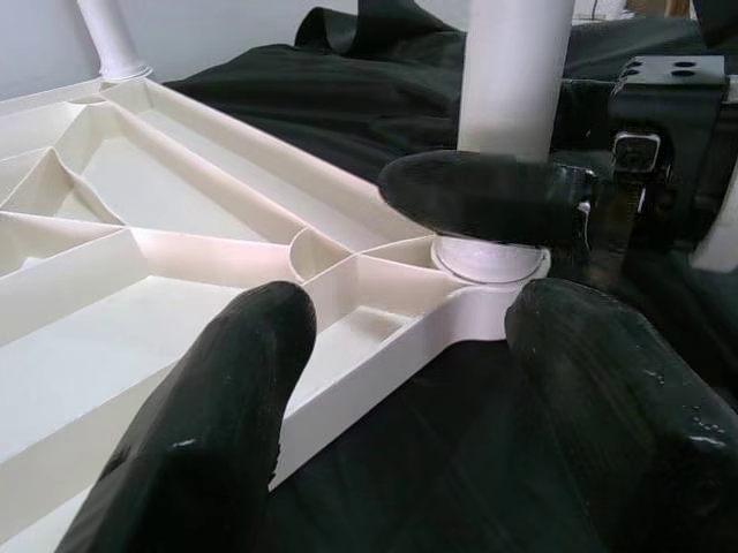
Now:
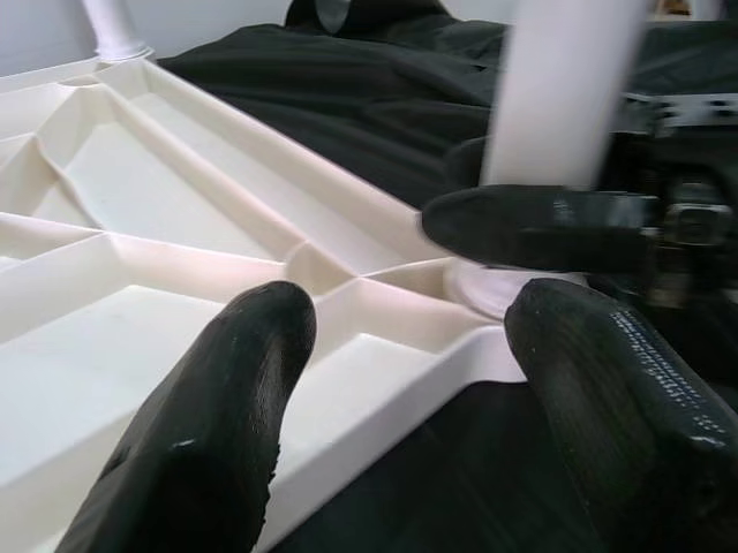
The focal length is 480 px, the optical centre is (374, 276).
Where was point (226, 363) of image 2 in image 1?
on the gripper
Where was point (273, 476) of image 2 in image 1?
[292, 389]
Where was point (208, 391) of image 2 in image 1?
on the gripper
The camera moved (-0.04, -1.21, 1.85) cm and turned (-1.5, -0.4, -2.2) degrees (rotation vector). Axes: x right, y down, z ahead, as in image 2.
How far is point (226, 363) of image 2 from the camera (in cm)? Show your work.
In image 1: it moves with the camera, so can't triangulate
Depth ≈ 6.5 cm
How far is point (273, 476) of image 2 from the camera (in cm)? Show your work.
In image 1: (292, 389)
Lens distortion: small
Without the rotation = (292, 389) rotated by (1.5, 0.4, 2.2) degrees = (292, 373)
Disparity in y = 373 - 476 = -103 px
Pixels from centre = 373 - 276 = 97 px
Depth = (focal length × move down - pixels from centre × move ahead) / disparity = (480 × (-1.21) - 97 × 1.85) / (-103) = (-580.8 - 179.45) / (-103) = -760.25 / (-103) = 7.4 cm
